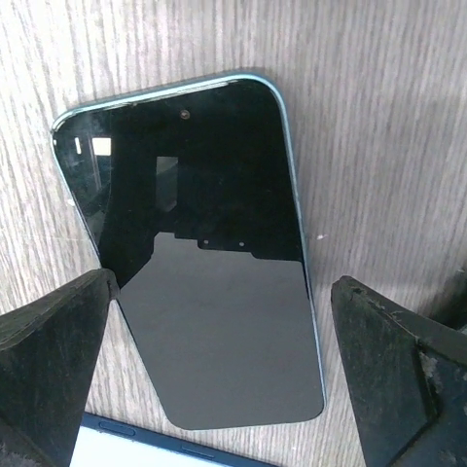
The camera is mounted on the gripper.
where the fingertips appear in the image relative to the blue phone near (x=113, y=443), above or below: above
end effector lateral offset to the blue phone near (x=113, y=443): left: 2.0 inches
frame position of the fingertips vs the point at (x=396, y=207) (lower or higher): lower
